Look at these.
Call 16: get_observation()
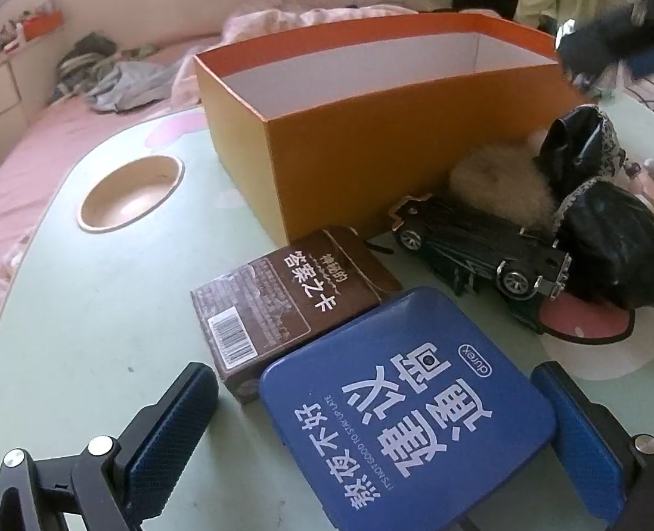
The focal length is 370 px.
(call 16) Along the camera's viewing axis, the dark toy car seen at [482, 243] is 4.7in out.
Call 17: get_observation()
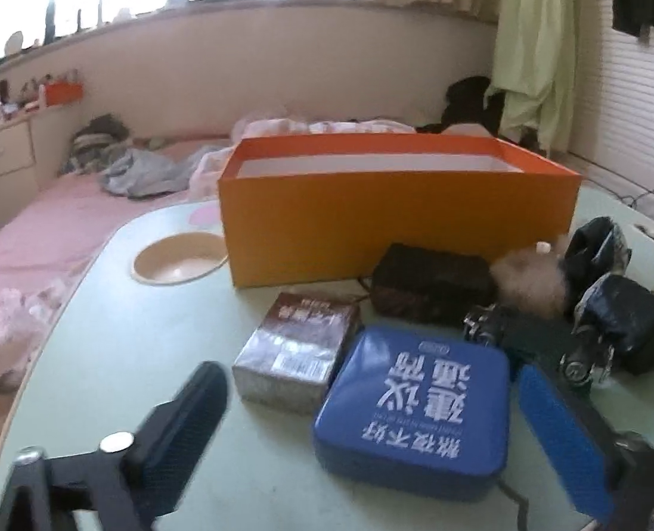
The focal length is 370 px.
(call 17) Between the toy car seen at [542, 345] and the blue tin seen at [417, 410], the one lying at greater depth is the toy car.
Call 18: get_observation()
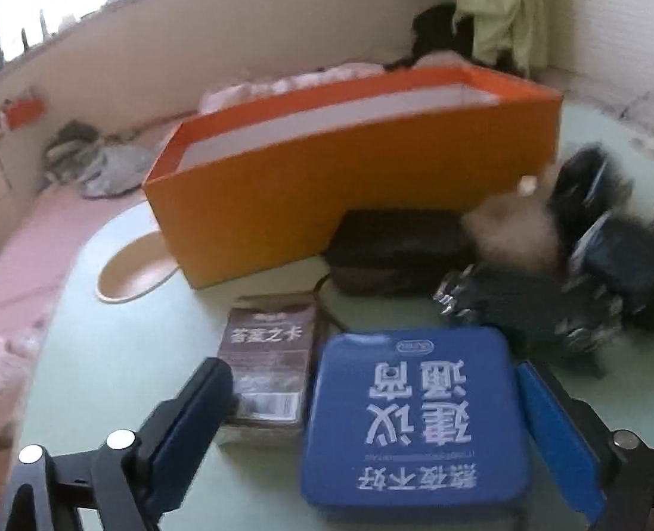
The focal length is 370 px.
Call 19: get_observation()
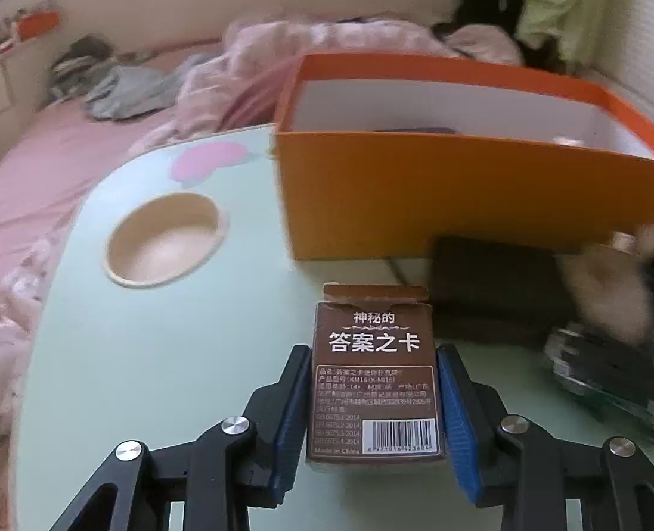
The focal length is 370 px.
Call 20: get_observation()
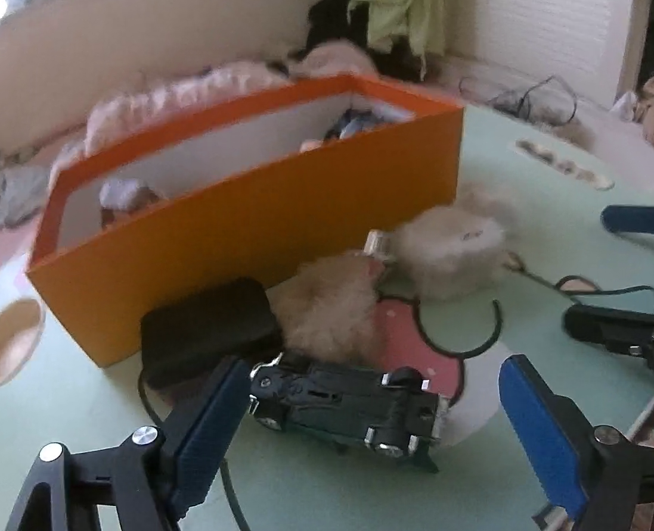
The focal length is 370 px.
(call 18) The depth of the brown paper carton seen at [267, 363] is 5.2in.
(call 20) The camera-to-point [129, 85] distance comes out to 43.5in.
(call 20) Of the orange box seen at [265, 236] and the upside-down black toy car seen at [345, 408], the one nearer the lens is the upside-down black toy car.
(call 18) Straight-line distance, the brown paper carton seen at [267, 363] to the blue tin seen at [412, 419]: 2.3in.
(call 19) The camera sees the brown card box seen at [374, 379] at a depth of 4.0in.
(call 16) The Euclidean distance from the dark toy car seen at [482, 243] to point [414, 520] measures 3.6in.
